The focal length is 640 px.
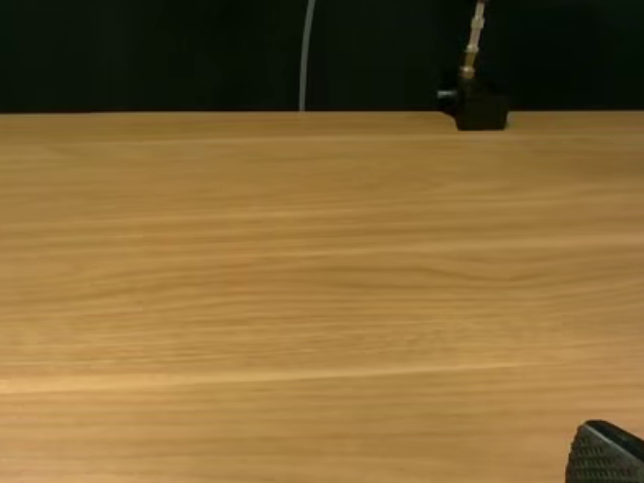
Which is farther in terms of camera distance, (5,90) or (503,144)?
(5,90)

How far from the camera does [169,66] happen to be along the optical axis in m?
0.66

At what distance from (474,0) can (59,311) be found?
0.46 m

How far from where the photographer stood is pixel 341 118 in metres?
0.60

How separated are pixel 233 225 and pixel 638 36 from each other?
577 millimetres

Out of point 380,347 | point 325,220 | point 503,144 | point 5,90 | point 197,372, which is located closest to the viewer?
point 197,372

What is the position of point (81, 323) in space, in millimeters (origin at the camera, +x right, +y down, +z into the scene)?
(-128, 44, 331)

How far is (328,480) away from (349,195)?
251 millimetres

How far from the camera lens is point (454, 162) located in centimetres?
54.1

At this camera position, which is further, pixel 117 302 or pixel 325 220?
pixel 325 220

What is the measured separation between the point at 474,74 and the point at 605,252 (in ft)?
0.86

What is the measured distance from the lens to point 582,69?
77.1 centimetres

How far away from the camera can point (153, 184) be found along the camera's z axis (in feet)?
1.54

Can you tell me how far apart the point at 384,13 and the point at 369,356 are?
46.1 centimetres

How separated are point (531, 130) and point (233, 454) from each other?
0.46 meters

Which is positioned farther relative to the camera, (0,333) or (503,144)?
(503,144)

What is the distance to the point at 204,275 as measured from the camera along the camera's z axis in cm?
37.7

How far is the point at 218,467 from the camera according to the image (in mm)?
264

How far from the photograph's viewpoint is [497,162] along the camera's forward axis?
0.55 m

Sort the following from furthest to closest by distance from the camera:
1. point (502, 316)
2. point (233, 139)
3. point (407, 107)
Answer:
point (407, 107) > point (233, 139) > point (502, 316)

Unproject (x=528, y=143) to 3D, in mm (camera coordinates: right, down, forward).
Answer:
(182, -88, 591)

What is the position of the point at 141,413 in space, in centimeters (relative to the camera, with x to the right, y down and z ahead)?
(-8.2, 7.8, 28.4)

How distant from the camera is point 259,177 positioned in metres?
0.49
